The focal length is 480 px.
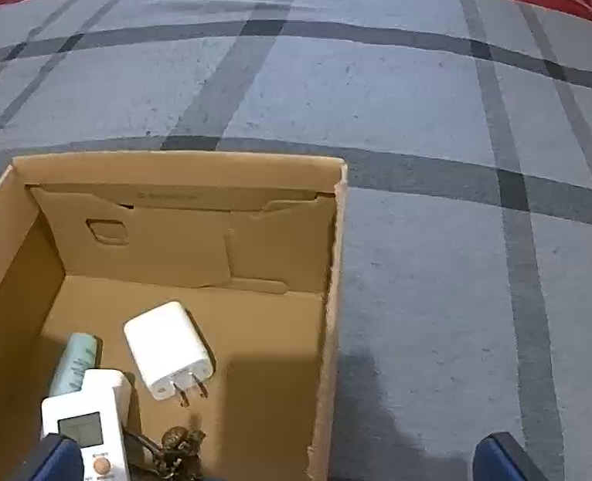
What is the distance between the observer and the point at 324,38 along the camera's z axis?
609mm

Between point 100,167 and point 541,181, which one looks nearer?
point 100,167

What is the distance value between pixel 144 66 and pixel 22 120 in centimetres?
17.2

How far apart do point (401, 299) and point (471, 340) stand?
57 millimetres

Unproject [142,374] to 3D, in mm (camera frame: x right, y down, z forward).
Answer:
(-91, 78, 263)

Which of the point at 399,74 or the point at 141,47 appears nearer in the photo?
the point at 399,74

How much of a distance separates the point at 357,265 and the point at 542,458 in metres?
0.188

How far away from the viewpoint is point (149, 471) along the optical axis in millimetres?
239

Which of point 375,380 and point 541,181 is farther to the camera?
point 541,181

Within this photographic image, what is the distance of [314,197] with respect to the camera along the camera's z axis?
0.267 m

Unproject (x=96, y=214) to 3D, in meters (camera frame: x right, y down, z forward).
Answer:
(-0.133, -0.020, 0.299)

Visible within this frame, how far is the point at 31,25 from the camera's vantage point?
73.0 cm

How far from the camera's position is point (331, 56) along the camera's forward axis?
1.885ft

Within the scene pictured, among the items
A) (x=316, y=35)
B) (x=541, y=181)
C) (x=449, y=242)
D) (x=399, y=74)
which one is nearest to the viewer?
(x=449, y=242)

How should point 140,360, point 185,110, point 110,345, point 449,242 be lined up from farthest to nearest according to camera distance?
point 185,110, point 449,242, point 110,345, point 140,360

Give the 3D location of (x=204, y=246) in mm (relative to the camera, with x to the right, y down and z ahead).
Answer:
(-60, 4, 307)

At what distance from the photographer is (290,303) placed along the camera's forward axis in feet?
1.063

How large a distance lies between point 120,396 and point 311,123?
32.7 centimetres

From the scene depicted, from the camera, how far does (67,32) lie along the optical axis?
0.686 meters

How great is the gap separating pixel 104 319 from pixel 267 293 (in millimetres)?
119

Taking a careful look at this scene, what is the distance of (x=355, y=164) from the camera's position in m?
0.427

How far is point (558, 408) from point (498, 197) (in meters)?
0.200

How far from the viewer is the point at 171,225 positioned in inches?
11.74
